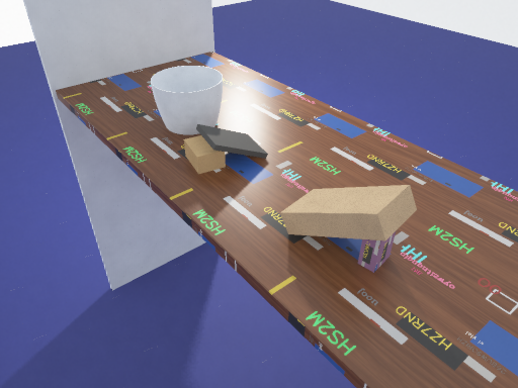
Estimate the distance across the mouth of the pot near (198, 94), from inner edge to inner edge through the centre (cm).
~18 centimeters

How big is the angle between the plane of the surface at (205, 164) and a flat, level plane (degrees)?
~90°

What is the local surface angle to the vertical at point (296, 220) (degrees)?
~0°

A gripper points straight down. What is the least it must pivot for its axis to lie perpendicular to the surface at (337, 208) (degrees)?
~29°

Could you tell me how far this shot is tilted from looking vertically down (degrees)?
~53°

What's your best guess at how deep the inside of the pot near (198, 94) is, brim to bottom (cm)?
~12 centimeters

